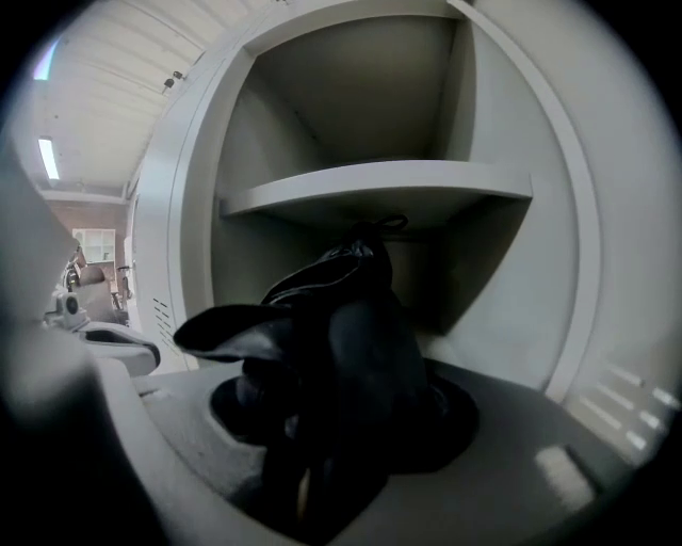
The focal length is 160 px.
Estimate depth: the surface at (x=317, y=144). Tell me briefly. 0.334 metres from the camera.
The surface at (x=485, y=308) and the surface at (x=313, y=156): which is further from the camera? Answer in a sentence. I'd go with the surface at (x=313, y=156).
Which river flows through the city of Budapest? The Danube
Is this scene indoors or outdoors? Indoors
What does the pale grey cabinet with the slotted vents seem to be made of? Painted metal
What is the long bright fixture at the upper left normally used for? Lighting the room
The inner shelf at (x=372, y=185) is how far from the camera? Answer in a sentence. That's 0.102 metres.
